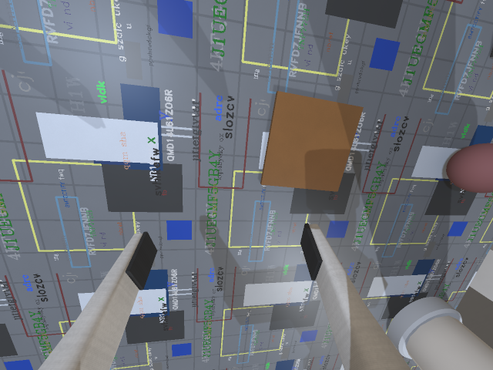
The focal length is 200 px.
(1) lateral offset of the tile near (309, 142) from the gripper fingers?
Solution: Right 63 millimetres
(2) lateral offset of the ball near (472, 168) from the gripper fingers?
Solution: Right 197 millimetres
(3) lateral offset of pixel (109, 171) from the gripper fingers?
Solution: Left 88 millimetres
